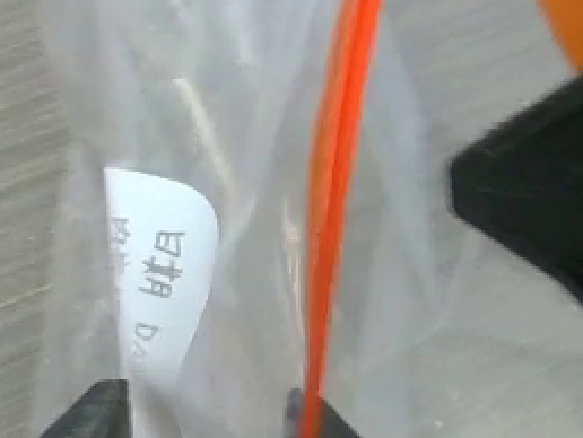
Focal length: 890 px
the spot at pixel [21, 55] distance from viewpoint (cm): 36.6
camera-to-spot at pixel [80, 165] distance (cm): 34.6
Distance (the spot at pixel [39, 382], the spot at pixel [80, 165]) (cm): 8.6
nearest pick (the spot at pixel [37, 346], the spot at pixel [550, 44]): spot at pixel [37, 346]
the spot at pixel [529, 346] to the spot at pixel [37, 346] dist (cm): 18.8
